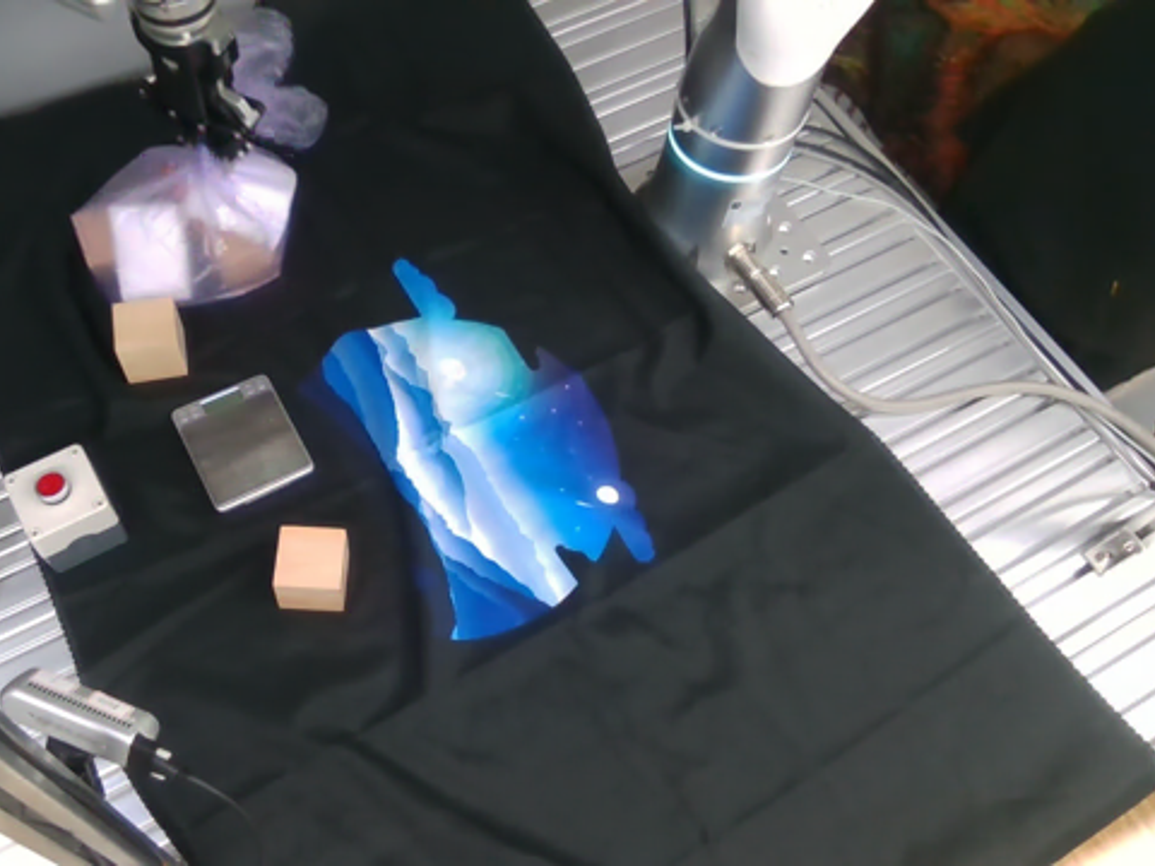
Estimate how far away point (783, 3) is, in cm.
88.8
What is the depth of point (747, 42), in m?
0.935
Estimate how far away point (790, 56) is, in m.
0.945
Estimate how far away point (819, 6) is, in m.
0.898
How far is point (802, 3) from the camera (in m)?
0.891
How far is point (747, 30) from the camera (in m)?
0.922
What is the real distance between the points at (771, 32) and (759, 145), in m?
0.143
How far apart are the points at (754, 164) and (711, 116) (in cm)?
7.1
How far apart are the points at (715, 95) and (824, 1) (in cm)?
13.5
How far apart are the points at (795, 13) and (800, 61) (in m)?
0.062
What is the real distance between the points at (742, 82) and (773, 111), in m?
0.047
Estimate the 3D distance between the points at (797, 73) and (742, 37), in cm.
6.9
